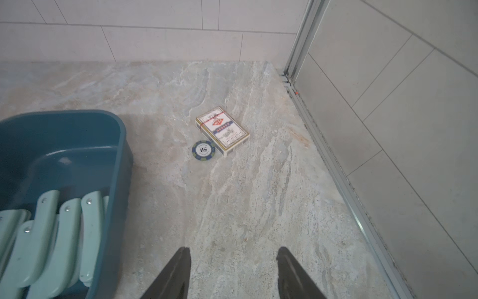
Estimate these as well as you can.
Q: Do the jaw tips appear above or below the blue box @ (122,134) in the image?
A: below
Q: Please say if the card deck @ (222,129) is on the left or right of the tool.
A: left
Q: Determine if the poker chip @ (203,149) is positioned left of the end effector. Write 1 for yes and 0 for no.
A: 1
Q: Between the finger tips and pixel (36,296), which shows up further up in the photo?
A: the finger tips
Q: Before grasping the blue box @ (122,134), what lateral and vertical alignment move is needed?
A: 15 cm left, then 1 cm up
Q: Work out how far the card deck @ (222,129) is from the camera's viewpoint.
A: 30 cm
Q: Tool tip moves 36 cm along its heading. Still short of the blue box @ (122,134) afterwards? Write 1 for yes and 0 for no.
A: 0
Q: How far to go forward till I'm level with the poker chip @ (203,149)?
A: 21 cm
